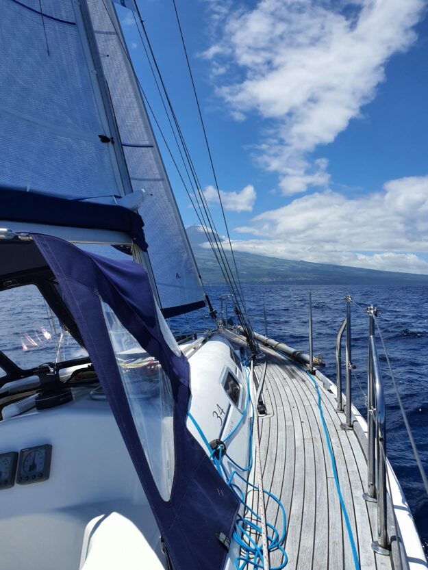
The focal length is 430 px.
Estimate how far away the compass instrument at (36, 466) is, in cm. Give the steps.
Endpoints: (34, 446), (34, 483)
Actual span: about 12.7 cm
Span in the image = 483 - 446 = 37 px
Distance = focal length * actual span / span in the image = 430 * 12.7 / 37 = 147.6 cm
